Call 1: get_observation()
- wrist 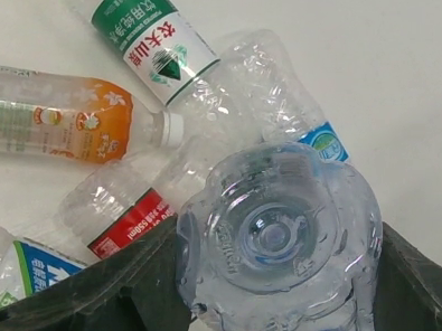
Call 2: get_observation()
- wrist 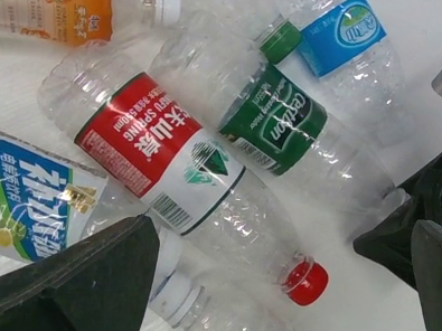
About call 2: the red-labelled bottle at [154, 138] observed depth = 30 centimetres
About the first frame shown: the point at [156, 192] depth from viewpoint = 38 centimetres
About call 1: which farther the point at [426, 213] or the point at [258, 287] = the point at [426, 213]
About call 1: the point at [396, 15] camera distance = 60 centimetres
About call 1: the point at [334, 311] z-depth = 13 centimetres
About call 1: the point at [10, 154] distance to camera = 39 centimetres
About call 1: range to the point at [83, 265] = 34 centimetres
